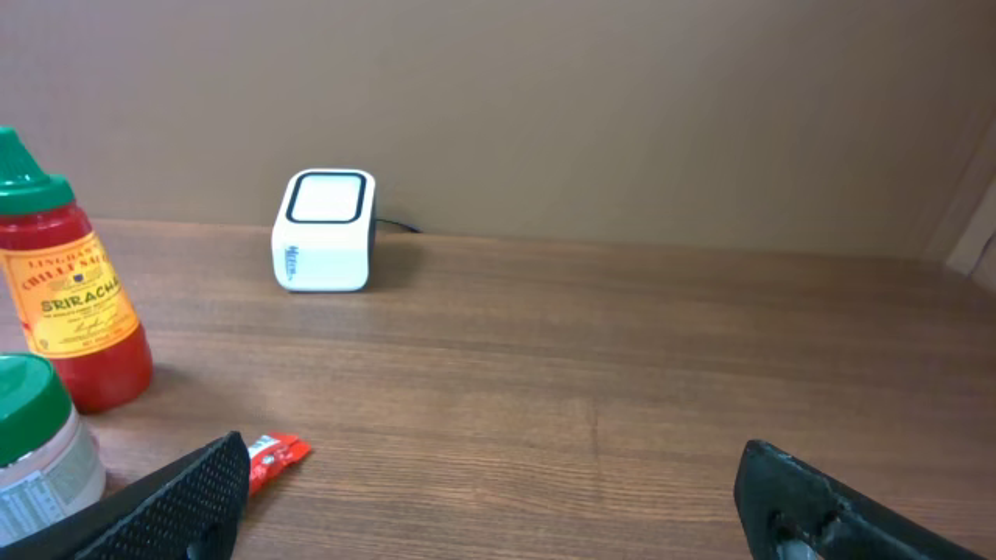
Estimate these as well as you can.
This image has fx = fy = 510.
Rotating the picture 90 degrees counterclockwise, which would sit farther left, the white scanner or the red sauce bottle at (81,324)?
The white scanner
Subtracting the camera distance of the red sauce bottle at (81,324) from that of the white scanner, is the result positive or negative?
Positive
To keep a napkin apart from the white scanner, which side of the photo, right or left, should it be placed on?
Right
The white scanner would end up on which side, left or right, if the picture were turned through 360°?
Left
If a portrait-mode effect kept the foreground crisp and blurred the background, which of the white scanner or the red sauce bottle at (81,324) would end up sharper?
The red sauce bottle
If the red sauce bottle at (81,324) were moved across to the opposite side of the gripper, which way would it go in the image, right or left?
Right
